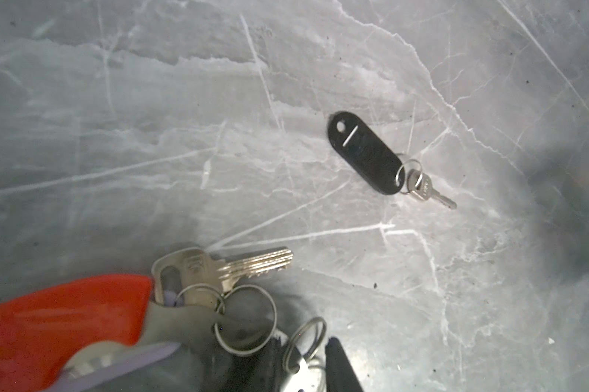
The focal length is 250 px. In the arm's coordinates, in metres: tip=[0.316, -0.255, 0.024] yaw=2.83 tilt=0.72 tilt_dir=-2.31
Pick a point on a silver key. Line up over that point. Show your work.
Silver key: at (225, 266)
Going straight down, the gripper lands at: (291, 344)
Gap right in the picture ≈ -0.029 m
Gap up in the picture ≈ 0.031 m
Picture right, in the arm's axes = (cos(yaw), sin(yaw)) = (cos(2.83), sin(2.83)) = (-0.952, 0.307)
Picture up, in the arm's axes = (-sin(yaw), cos(yaw)) = (-0.307, -0.952)
Move = gap right × picture right + gap up × picture up = -0.029 × (-0.952, 0.307) + 0.031 × (-0.307, -0.952) = (0.018, -0.038) m
Goal = tip + move = (0.316, -0.255) + (0.018, -0.038) = (0.334, -0.293) m
Distance to move = √(0.018² + (-0.038)²) = 0.042 m
Lined up before the move (within 0.02 m)? 0.042 ≥ 0.02, so no
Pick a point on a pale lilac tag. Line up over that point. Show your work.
Pale lilac tag: at (117, 367)
Going straight down, the gripper lands at: (291, 344)
Gap right in the picture ≈ -0.061 m
Gap up in the picture ≈ 0.000 m
Picture right, in the arm's axes = (cos(yaw), sin(yaw)) = (cos(2.83), sin(2.83)) = (-0.952, 0.307)
Picture up, in the arm's axes = (-sin(yaw), cos(yaw)) = (-0.307, -0.952)
Move = gap right × picture right + gap up × picture up = -0.061 × (-0.952, 0.307) + 0.000 × (-0.307, -0.952) = (0.058, -0.019) m
Goal = tip + move = (0.316, -0.255) + (0.058, -0.019) = (0.374, -0.274) m
Distance to move = √(0.058² + (-0.019)²) = 0.061 m
Lined up before the move (within 0.02 m)? 0.061 ≥ 0.02, so no
